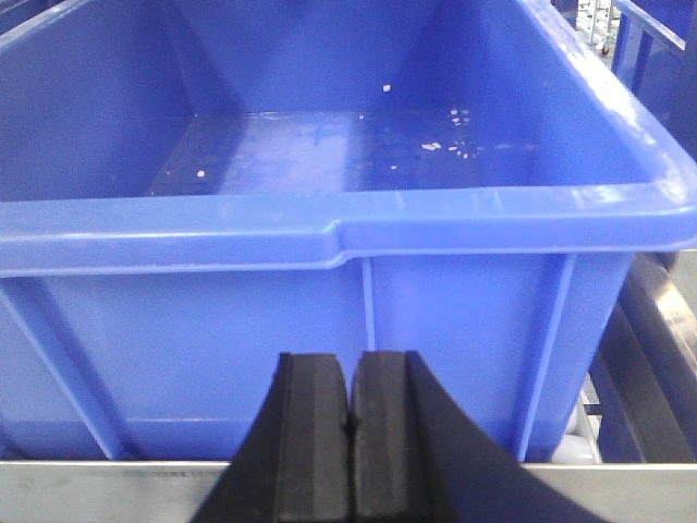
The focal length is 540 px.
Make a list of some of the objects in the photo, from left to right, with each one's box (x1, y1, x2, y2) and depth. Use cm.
- blue plastic bin: [0, 0, 697, 459]; 49.9 cm
- blue plastic bin: [612, 0, 694, 125]; 89.0 cm

